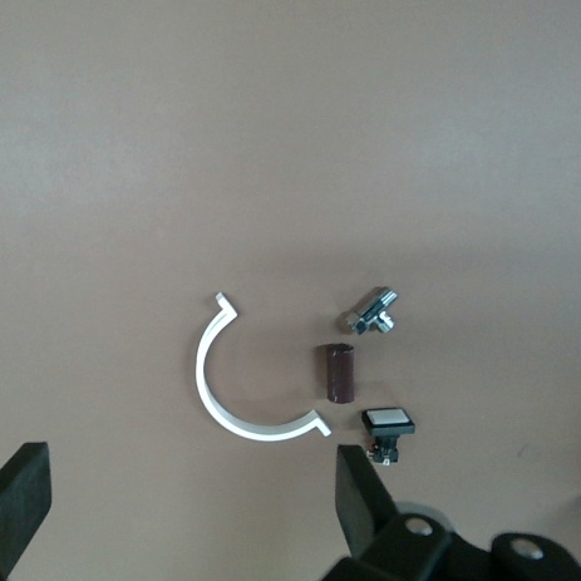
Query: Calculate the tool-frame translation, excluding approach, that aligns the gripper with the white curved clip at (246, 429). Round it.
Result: Shift 0.04 m right and 0.13 m down.
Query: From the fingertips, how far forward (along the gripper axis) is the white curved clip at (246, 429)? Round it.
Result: Something like 0.37 m.
